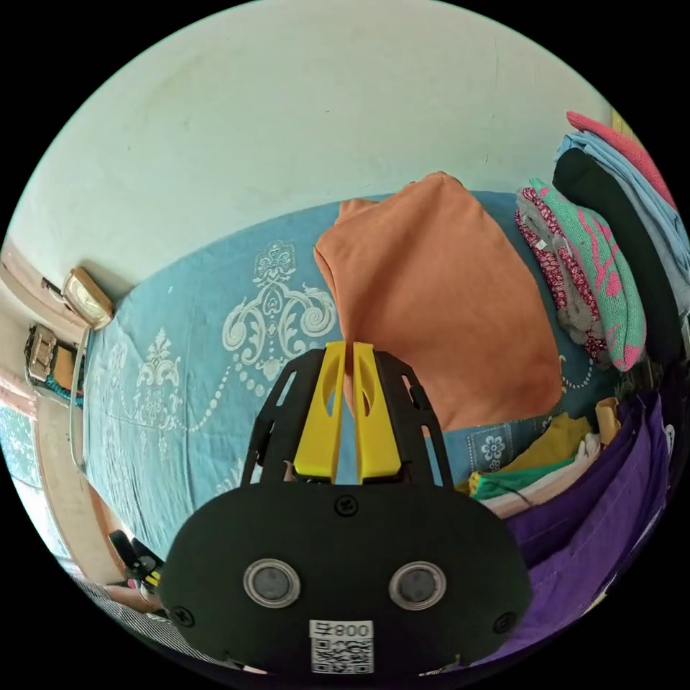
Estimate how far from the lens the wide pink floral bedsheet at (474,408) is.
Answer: can't see any wide pink floral bedsheet
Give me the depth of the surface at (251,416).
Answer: 36.0 cm
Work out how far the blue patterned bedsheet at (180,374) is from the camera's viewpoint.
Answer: 43.7 cm
